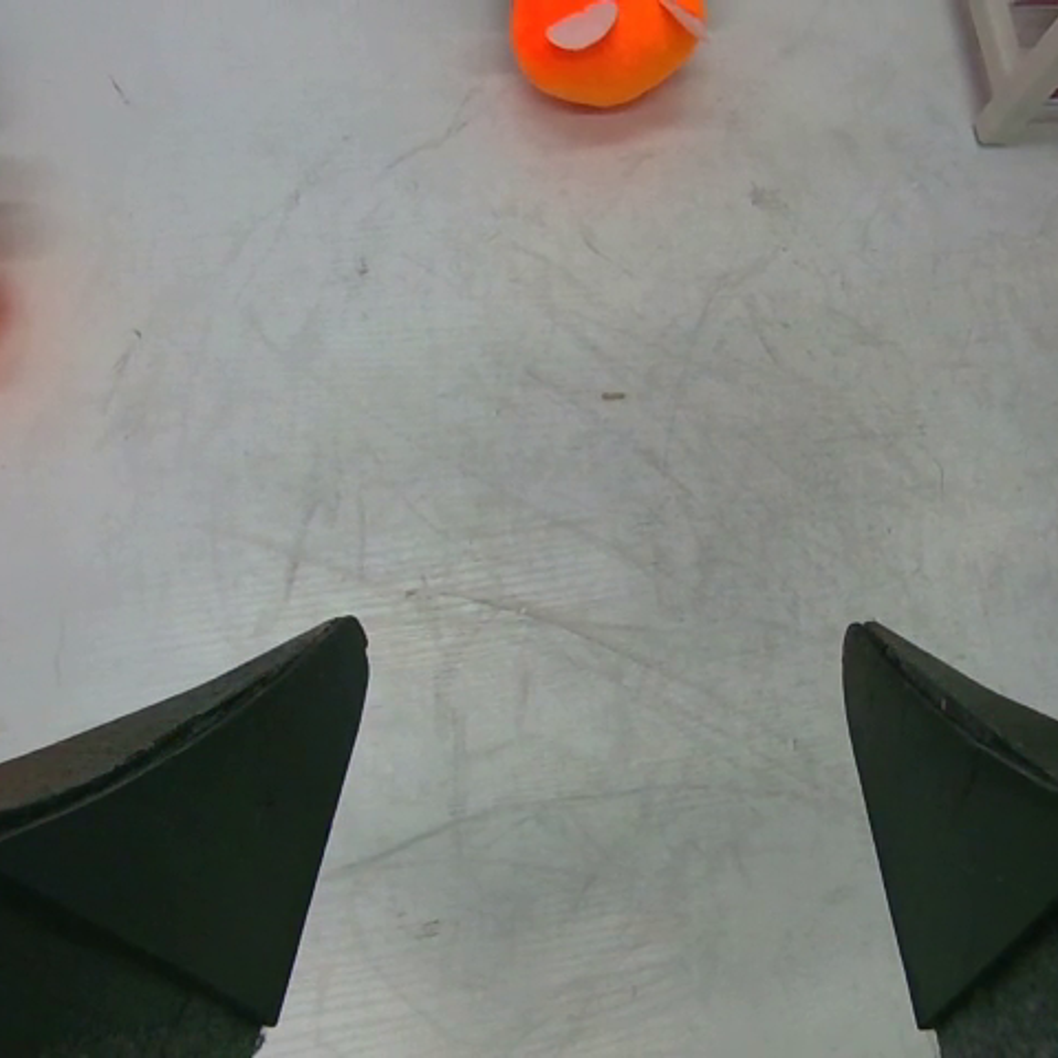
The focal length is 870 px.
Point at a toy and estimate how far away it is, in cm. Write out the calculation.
Location: (594, 54)
Endpoints: (516, 54), (691, 54)
Apparent size = 691 - 516 = 175 px
Actual size ~ 7.6 cm
Depth = focal length * actual size / apparent size = 870 * 7.6 / 175 = 37.8 cm
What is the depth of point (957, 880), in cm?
9.6
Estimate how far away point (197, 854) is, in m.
0.092
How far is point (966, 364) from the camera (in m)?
0.420
